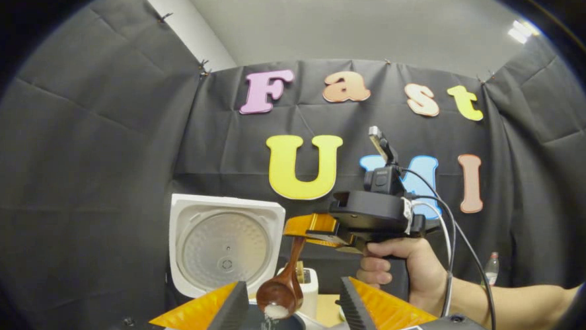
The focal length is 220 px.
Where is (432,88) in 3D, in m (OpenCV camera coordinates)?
(0.853, -0.575, 1.030)

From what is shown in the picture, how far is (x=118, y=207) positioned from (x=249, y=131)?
758 millimetres

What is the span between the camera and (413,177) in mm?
853

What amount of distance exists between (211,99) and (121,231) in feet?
3.162

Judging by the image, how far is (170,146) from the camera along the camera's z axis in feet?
3.214

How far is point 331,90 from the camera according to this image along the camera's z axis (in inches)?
43.39

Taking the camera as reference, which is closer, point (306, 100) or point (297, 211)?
point (297, 211)

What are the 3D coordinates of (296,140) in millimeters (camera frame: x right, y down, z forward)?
(16, -135, 1014)

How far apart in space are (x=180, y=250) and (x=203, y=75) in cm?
137.0

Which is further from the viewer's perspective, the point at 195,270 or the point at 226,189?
the point at 226,189

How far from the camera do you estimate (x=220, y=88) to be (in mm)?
1211

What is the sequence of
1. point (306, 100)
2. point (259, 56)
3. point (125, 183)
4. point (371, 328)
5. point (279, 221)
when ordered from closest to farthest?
point (371, 328)
point (279, 221)
point (125, 183)
point (306, 100)
point (259, 56)

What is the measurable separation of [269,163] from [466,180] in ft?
3.242

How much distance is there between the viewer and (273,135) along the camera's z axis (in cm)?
104.6

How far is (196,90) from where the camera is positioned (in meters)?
1.198

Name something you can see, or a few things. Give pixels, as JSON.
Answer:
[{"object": "wooden spoon", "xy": [281, 290]}]

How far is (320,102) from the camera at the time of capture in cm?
108.7

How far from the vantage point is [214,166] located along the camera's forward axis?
3.321 feet
